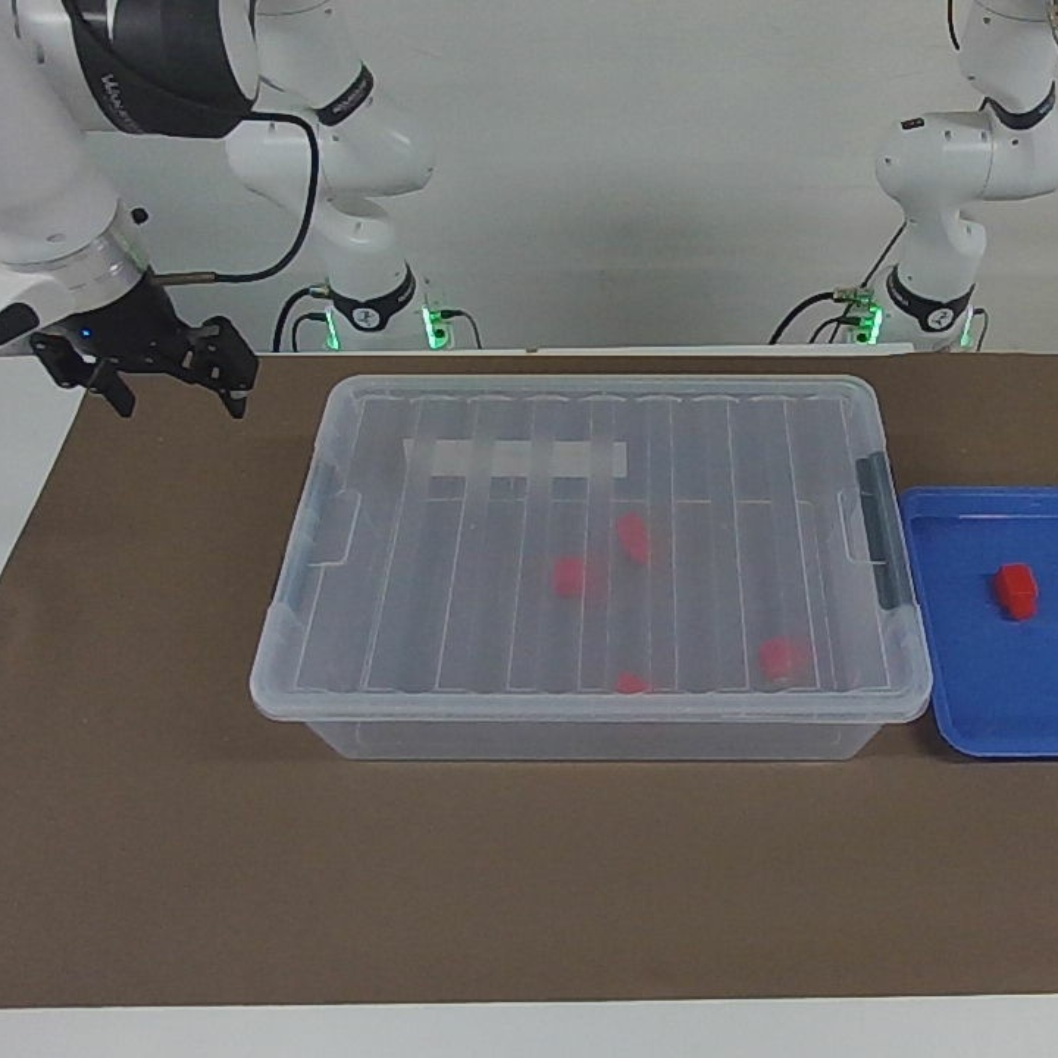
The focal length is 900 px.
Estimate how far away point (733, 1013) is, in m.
0.778
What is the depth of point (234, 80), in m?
0.553
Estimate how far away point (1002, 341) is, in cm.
210.2
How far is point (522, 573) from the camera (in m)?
0.828
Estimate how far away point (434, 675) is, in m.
0.766
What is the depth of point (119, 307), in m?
0.607
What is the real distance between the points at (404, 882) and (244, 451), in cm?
59.3
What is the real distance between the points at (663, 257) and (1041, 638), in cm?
118.8
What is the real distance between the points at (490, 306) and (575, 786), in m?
1.320
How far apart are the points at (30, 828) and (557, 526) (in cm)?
57.8
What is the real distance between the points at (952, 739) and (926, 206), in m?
0.680
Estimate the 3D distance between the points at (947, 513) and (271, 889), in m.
0.825
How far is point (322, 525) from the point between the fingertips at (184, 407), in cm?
16.1
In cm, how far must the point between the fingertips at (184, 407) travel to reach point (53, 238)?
23.5
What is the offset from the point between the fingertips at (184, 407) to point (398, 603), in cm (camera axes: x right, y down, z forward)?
16.7, 16.9, 4.8
